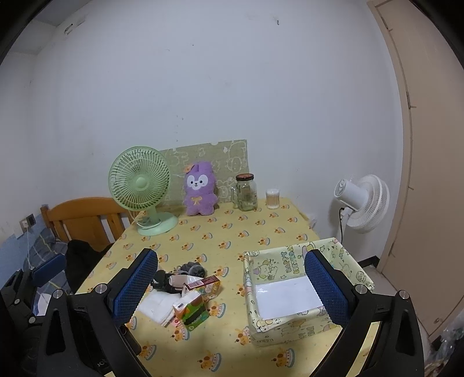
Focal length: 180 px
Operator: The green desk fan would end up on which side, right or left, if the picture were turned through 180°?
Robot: Right.
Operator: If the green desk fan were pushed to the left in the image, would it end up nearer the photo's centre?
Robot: No.
